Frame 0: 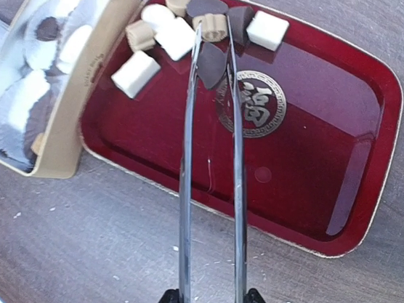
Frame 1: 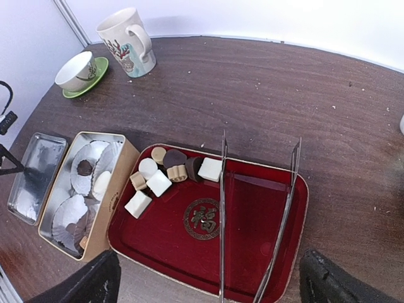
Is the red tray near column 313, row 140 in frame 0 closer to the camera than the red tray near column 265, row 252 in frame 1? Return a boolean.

true

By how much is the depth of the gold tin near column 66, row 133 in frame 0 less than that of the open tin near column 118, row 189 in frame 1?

117 millimeters

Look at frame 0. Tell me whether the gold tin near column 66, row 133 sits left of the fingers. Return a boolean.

true

